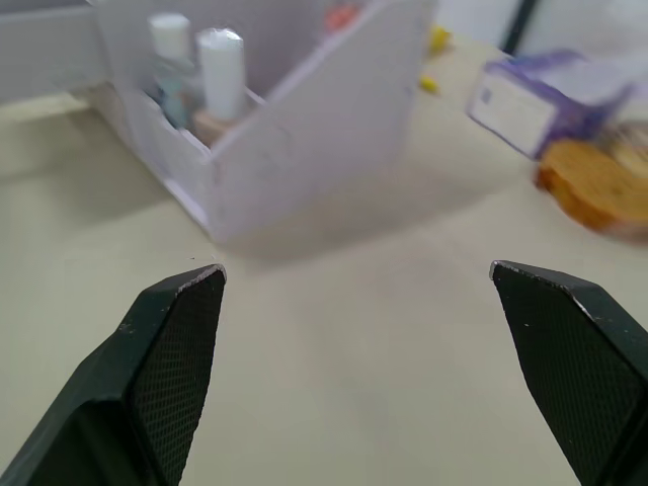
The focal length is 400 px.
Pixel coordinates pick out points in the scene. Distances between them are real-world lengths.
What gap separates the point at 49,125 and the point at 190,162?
21.1 centimetres

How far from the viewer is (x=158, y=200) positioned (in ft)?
1.035

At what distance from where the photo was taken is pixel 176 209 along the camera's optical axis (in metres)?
0.311

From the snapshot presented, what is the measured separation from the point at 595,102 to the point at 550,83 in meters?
0.046

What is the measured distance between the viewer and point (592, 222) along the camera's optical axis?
32.9 cm

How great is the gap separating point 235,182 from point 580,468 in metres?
0.237

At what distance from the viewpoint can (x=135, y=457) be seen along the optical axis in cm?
6.1

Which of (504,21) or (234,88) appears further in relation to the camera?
(504,21)

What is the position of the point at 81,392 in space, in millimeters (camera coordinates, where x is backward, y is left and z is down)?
(-57, 36, 22)

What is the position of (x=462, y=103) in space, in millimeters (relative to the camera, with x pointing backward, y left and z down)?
(-479, -164, -168)

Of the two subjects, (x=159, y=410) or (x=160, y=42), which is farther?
(x=160, y=42)

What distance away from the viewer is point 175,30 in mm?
257

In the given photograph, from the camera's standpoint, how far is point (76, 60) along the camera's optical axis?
27.2 centimetres

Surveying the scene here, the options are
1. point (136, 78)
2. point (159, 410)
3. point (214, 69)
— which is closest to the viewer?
point (159, 410)

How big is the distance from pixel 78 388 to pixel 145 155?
12.37 inches

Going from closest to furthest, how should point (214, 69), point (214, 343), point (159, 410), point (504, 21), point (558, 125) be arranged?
1. point (159, 410)
2. point (214, 343)
3. point (214, 69)
4. point (558, 125)
5. point (504, 21)

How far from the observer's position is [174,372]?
68 mm

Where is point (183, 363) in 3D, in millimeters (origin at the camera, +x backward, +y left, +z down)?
(-72, 26, 22)

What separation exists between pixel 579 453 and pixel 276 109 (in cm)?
23.3

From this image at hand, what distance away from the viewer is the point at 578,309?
69 mm

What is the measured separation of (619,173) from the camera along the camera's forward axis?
35.4 centimetres

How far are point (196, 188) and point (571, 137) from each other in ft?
1.187

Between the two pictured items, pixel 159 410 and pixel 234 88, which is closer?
pixel 159 410
